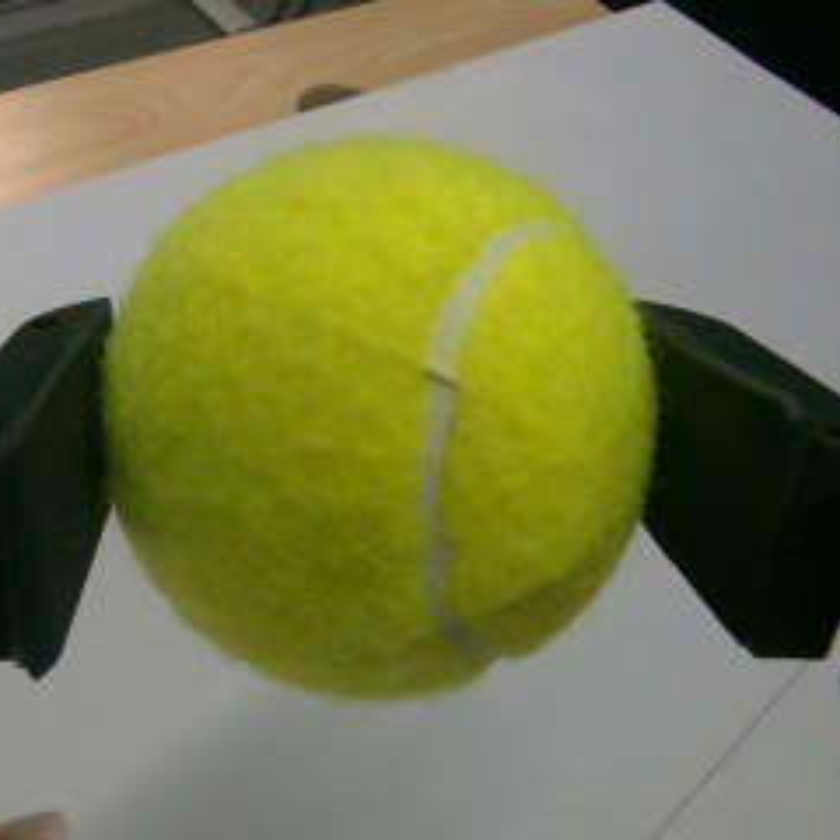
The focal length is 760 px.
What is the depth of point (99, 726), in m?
0.186
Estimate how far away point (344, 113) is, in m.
0.364
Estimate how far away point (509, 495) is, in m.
0.079
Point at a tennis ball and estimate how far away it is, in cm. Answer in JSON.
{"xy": [376, 411], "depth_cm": 7.7}
